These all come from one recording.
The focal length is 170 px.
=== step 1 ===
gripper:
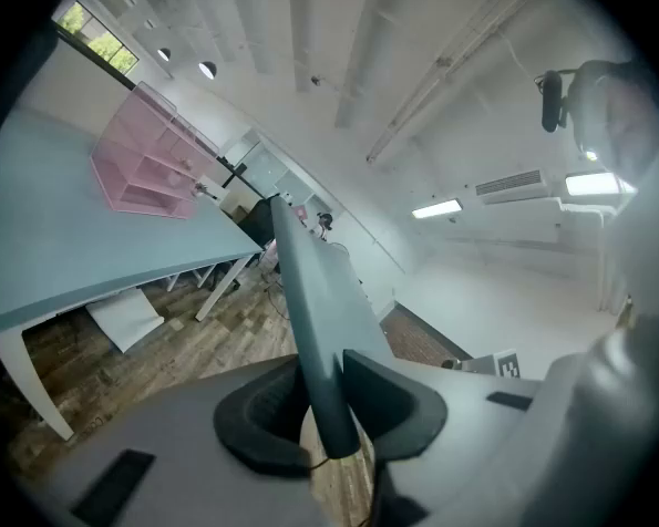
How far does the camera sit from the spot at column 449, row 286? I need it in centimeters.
It's 326 centimeters away.

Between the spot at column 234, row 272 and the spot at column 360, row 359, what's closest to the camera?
The spot at column 360, row 359 is closest.

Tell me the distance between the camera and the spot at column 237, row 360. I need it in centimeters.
It's 105 centimeters away.

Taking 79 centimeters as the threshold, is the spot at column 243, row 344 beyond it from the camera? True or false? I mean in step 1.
true

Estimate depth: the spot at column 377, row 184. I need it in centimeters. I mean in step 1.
I'd estimate 387 centimeters.

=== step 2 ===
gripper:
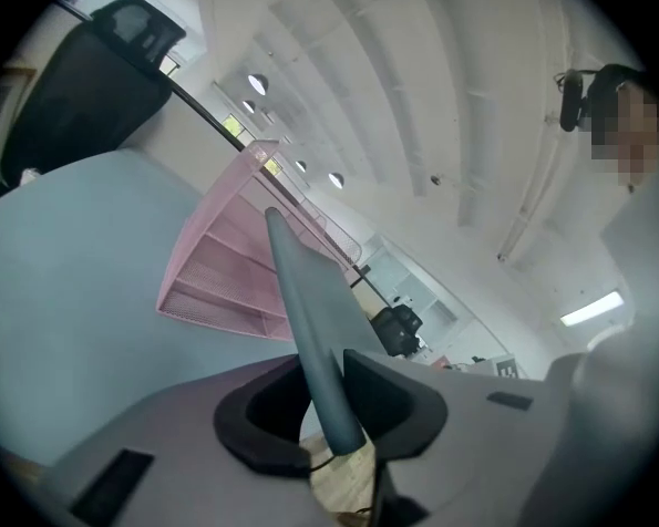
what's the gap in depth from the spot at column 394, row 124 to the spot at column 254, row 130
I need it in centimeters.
My estimate is 186 centimeters.

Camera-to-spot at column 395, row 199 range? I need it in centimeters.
437 centimeters, roughly.

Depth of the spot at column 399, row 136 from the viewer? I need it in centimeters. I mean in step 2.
It's roughly 285 centimeters from the lens.

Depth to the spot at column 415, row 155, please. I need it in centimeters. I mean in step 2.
Around 296 centimeters.

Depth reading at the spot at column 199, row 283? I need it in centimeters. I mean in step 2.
Looks like 19 centimeters.

